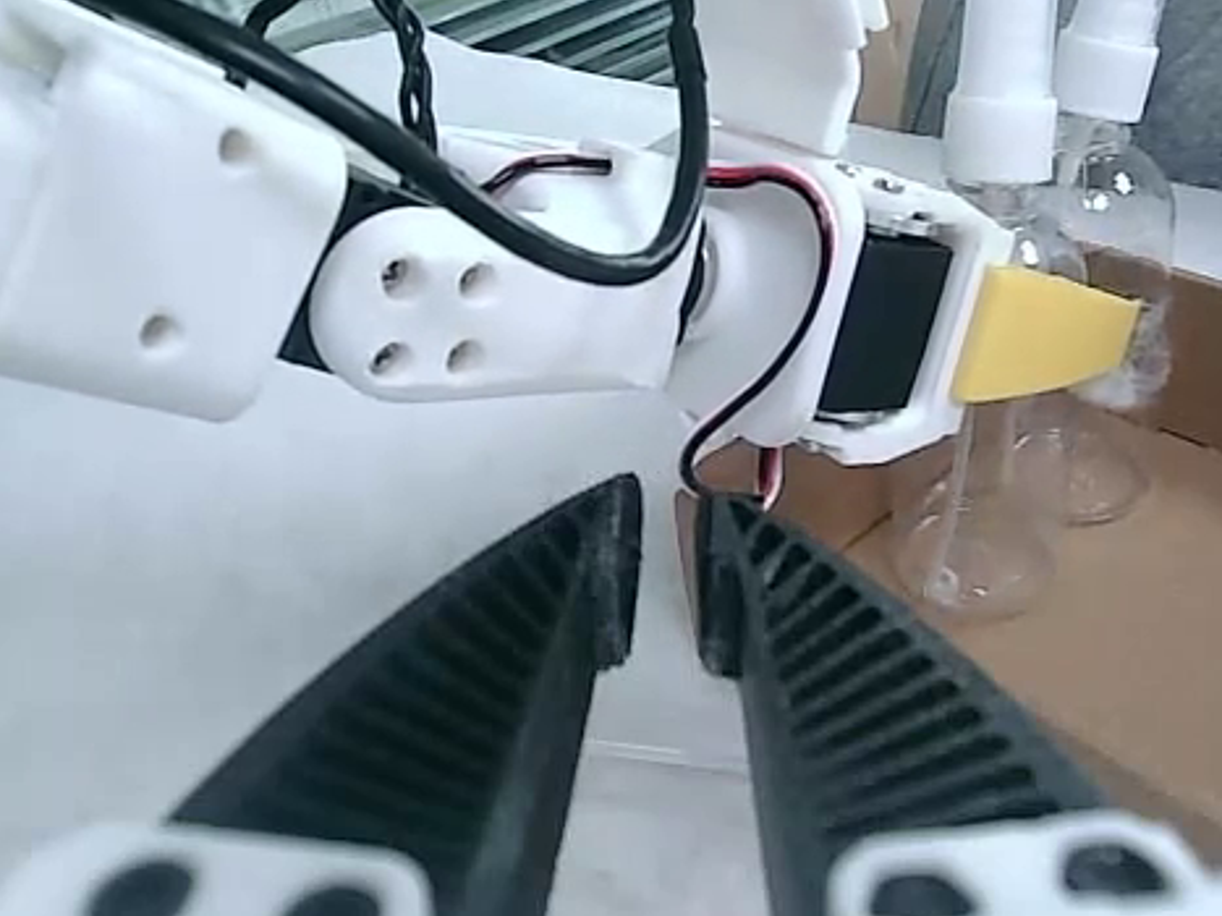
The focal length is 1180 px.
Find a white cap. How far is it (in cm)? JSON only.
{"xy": [1105, 56], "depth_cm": 27.3}
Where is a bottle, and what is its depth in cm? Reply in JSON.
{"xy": [1110, 187], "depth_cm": 29.1}
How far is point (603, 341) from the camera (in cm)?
16.8
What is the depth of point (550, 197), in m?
0.173
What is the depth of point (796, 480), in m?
0.316
